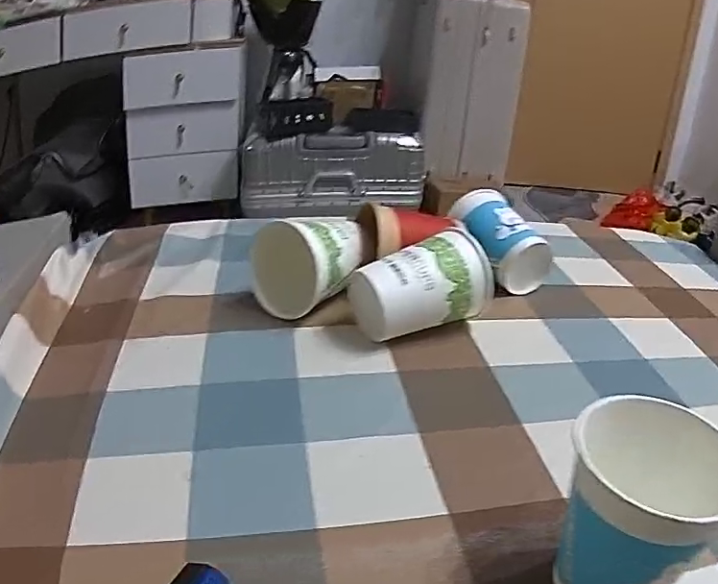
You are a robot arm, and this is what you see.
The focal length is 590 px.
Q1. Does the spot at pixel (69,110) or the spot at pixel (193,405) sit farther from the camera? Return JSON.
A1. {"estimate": "spot at pixel (69,110)"}

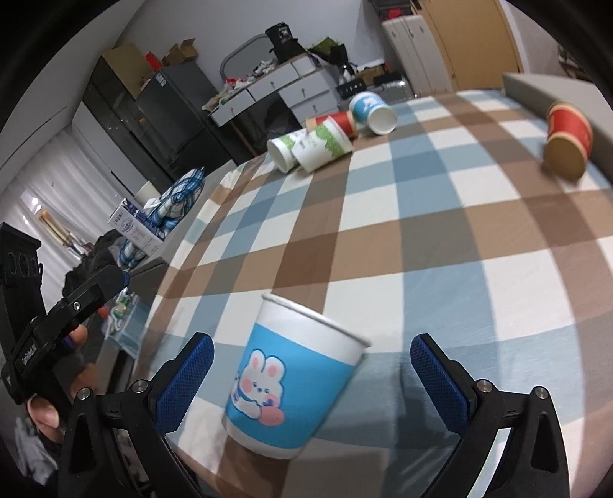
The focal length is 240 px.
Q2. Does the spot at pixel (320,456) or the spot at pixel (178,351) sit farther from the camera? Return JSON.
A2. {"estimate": "spot at pixel (178,351)"}

